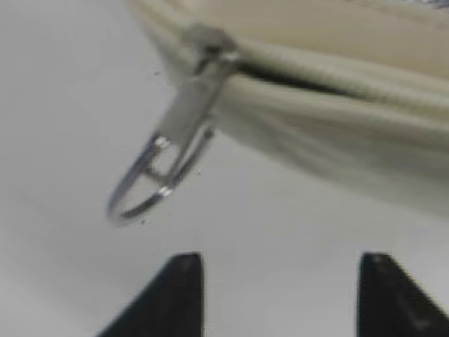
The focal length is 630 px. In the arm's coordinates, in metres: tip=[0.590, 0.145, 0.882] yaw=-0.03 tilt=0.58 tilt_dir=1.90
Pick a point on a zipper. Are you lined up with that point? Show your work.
Zipper: pixel (389, 87)
Spot straight below the gripper: (344, 273)
Offset right in the picture ≈ 0.023 m
Offset up in the picture ≈ 0.039 m
Picture right, in the arm's axes = (cos(yaw), sin(yaw)) = (cos(-0.03), sin(-0.03)) = (1.000, -0.030)
Picture up, in the arm's axes = (-sin(yaw), cos(yaw)) = (0.030, 1.000)
Move = offset right × picture right + offset up × picture up = 0.023 × (1.000, -0.030) + 0.039 × (0.030, 1.000) = (0.024, 0.038) m
New position = tip + move = (0.590, 0.145) + (0.024, 0.038) = (0.614, 0.183) m
Distance to move = √(0.024² + 0.038²) = 0.045 m
Lined up (within 0.02 m)? 0.045 ≥ 0.02, so no
